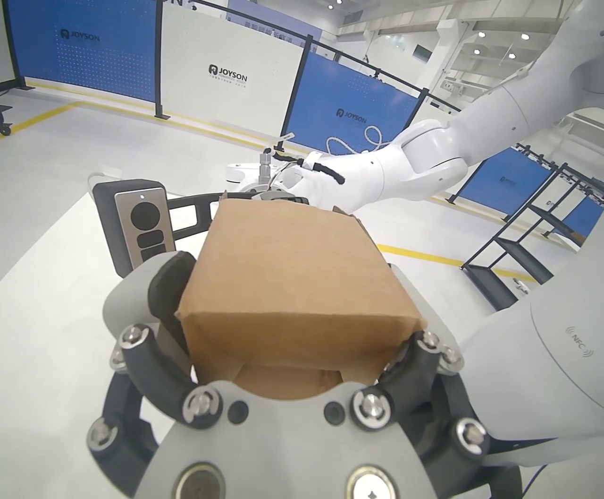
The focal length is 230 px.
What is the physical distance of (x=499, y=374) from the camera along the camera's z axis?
328 millimetres

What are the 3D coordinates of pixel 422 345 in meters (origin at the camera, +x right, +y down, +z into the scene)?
(0.046, 0.032, 0.076)

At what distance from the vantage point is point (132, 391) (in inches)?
2.83

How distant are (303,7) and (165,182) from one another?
566.9cm

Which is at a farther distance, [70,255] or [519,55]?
[519,55]

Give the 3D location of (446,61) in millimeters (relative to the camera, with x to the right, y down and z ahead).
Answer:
(2935, -3569, 3893)

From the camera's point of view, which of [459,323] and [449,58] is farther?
[449,58]

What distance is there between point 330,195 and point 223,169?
2.00 m

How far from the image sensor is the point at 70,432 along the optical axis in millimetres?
211

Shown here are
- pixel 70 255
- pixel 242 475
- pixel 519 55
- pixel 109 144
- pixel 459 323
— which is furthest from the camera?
pixel 519 55

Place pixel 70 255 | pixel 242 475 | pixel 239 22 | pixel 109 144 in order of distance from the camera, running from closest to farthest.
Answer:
1. pixel 242 475
2. pixel 70 255
3. pixel 109 144
4. pixel 239 22

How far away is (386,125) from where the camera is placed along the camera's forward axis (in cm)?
264.1

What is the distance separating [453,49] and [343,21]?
8.180ft

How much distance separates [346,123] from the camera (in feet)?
8.58

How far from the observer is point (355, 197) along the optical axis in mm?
298

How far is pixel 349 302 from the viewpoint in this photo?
0.260ft

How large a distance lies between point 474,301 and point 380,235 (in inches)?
35.33

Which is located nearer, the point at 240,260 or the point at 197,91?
the point at 240,260

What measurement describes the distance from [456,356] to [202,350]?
89mm

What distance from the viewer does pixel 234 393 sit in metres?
0.06

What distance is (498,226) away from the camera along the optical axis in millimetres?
3200

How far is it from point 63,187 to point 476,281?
3.13 meters

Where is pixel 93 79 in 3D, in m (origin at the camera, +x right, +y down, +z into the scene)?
(-2.054, -1.826, 2.164)
